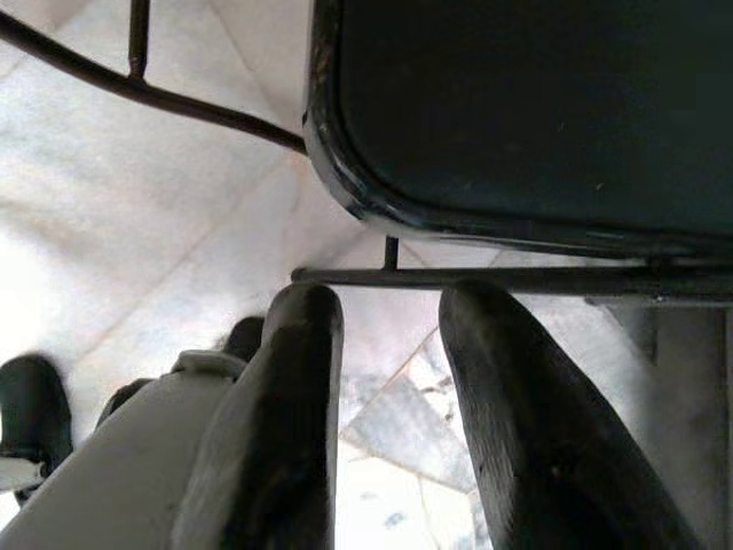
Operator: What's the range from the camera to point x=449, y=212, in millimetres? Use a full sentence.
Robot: From the viewpoint of this photo, point x=449, y=212 is 226 mm away.
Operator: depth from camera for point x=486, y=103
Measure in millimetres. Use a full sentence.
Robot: The distance between the lens and point x=486, y=103 is 229 mm.
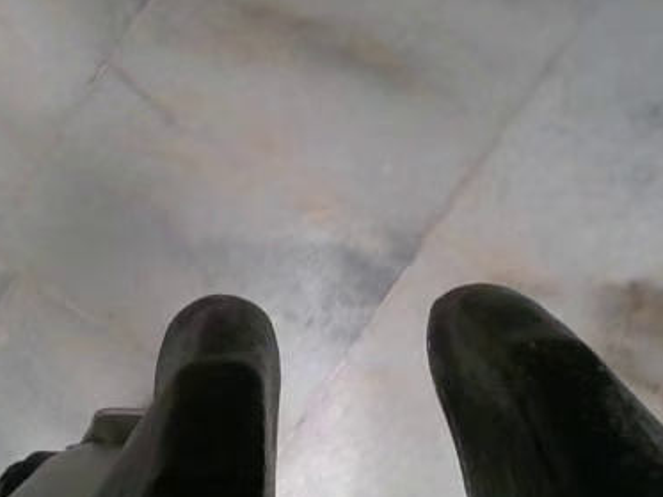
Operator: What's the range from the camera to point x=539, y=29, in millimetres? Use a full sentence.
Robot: From the viewpoint of this photo, point x=539, y=29 is 670 mm away.
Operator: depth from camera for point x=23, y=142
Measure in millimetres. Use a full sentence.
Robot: The distance between the lens and point x=23, y=142 is 604 mm.
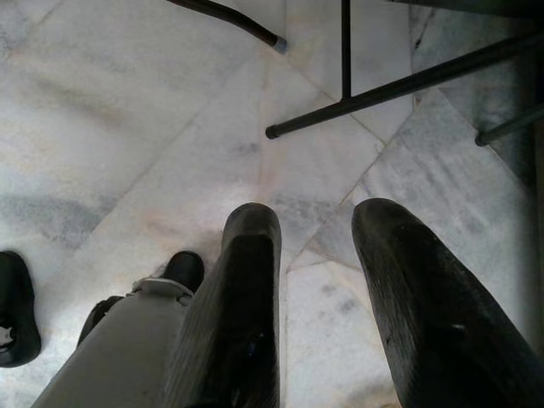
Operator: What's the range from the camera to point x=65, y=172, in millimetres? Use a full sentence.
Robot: From the viewpoint of this photo, point x=65, y=172 is 606 mm away.
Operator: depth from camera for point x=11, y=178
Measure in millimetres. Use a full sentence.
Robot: The distance between the lens and point x=11, y=178 is 603 mm.
